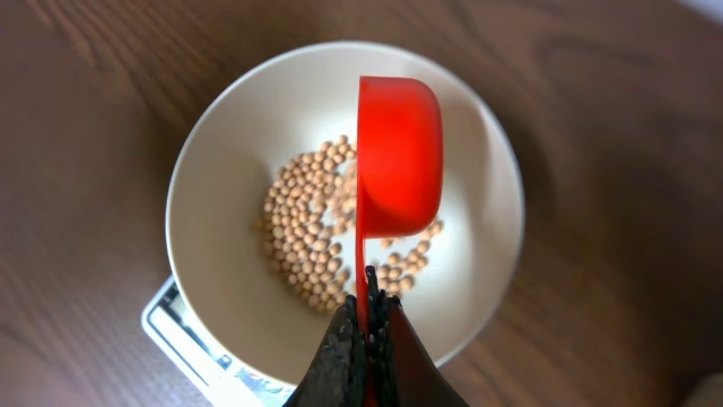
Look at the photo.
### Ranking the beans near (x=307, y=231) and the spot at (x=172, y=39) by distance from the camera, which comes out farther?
the spot at (x=172, y=39)

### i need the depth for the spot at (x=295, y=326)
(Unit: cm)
approximately 20.1 centimeters

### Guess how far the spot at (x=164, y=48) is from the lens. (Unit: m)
approximately 0.316 meters

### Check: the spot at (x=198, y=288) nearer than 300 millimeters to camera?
yes

